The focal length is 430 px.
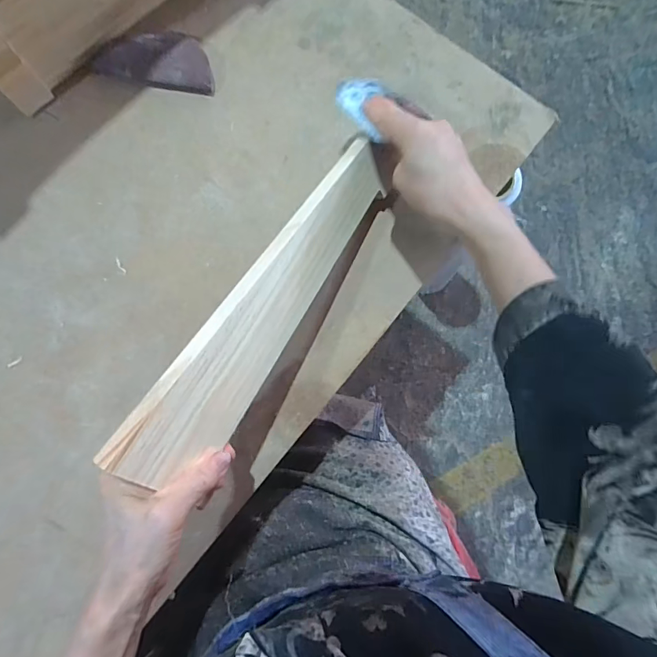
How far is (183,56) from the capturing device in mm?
423

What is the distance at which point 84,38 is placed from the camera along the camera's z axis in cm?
41.4

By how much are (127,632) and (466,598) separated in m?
0.200

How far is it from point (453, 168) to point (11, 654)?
516mm

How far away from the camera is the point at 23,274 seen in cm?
40.0

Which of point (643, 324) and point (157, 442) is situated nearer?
point (157, 442)

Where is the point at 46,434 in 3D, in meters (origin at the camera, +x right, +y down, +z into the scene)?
(-0.252, 0.095, 0.380)

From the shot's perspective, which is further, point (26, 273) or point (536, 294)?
point (26, 273)

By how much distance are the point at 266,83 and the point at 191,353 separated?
1.010 feet

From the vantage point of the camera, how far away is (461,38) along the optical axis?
4.141 ft

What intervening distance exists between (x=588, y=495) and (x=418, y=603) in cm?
11.3

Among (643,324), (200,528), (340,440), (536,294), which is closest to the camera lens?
(536,294)

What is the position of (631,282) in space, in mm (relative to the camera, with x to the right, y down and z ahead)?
(808, -123, 1136)

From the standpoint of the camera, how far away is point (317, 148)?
416 millimetres

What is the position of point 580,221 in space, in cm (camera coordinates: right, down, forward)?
(69.2, -29.3, 116.9)

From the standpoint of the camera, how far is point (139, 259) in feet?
1.314

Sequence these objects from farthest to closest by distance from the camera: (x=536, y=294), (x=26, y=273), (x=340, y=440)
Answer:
(x=340, y=440) → (x=26, y=273) → (x=536, y=294)

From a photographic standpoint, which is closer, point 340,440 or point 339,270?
point 339,270

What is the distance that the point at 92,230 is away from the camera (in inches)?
15.94

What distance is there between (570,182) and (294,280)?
3.866ft

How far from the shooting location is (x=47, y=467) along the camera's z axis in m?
0.375

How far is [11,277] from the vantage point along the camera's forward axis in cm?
40.1

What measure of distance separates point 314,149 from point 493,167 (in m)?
0.177
